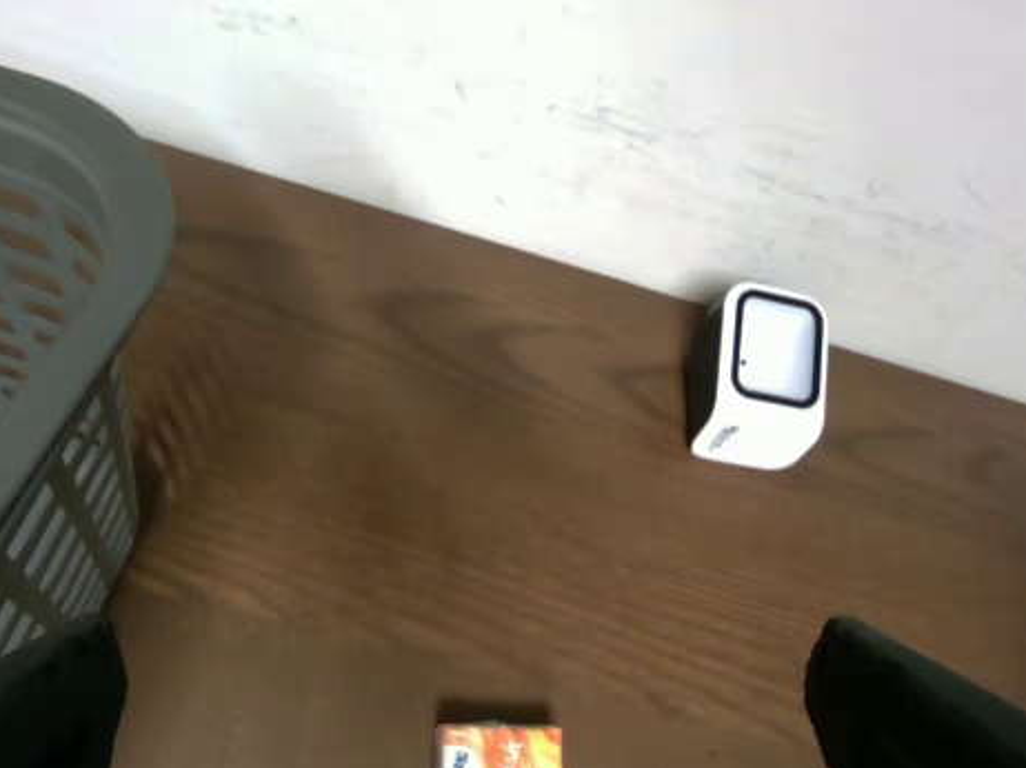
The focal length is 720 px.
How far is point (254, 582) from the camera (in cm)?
45.2
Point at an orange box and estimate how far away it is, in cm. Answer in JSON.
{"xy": [503, 758], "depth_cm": 40.4}
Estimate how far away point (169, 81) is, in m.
0.559
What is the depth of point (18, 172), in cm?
26.4
